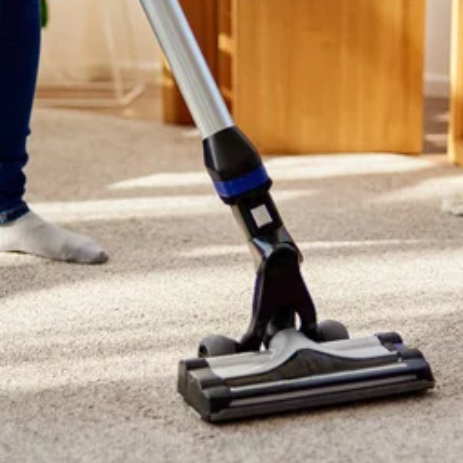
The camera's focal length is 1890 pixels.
Seen from the camera, of the black vacuum nozzle near <302, 376> and the white sock near <39, 240> the further one is the white sock.
The estimate for the length of the black vacuum nozzle near <302, 376> is 0.27 metres.
